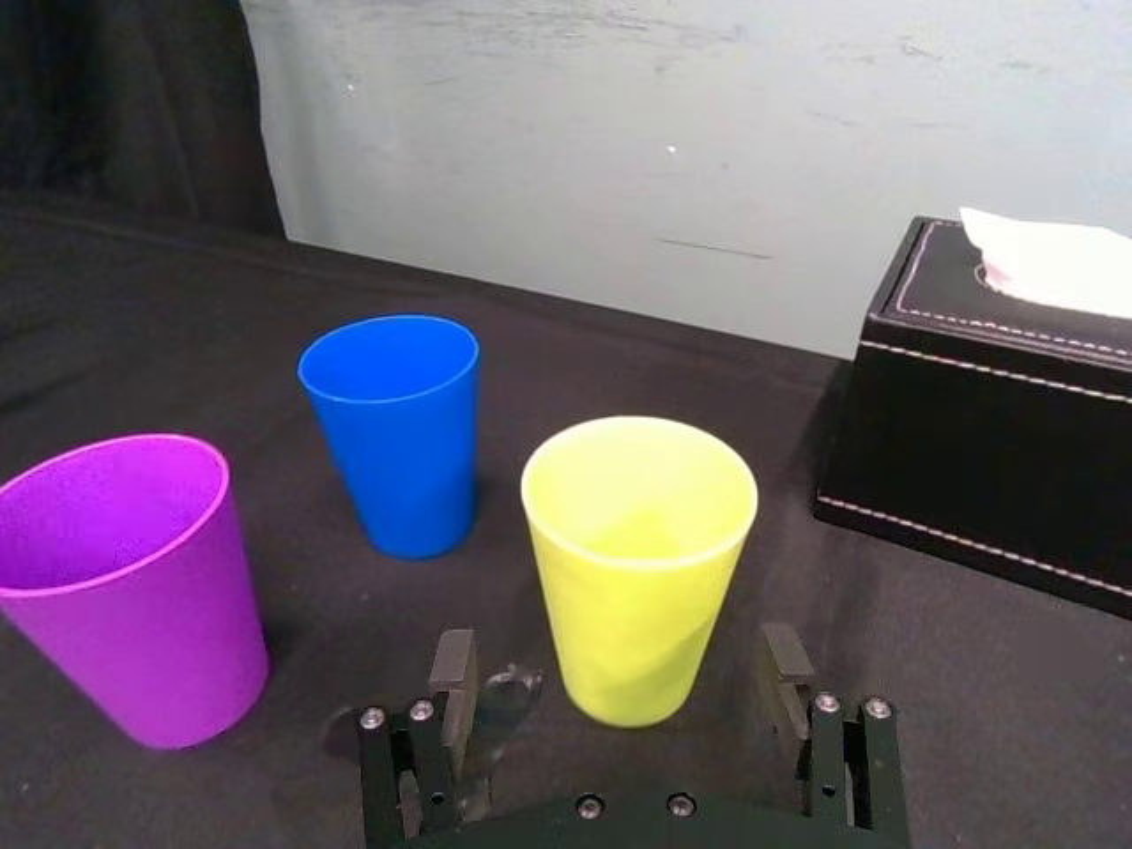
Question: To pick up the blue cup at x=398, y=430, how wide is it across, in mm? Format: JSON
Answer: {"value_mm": 53}

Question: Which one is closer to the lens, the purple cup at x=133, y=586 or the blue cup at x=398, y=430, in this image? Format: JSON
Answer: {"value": "purple cup"}

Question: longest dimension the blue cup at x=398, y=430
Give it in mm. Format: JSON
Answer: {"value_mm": 94}

